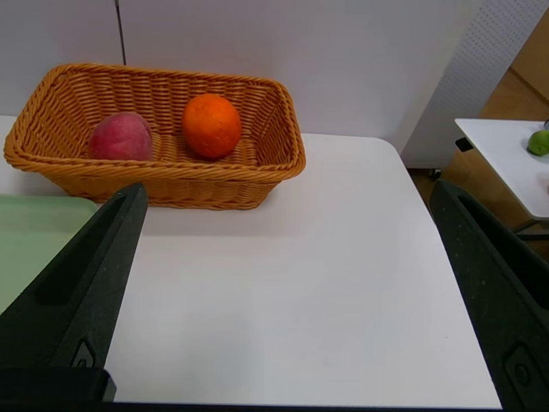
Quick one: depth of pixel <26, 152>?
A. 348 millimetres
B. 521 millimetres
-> A
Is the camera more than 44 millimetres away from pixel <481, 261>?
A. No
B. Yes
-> B
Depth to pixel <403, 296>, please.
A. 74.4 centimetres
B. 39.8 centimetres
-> B
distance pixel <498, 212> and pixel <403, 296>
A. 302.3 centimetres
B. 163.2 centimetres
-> B
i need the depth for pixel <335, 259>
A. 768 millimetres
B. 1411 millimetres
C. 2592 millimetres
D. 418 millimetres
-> D
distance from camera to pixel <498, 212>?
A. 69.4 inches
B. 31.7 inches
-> A
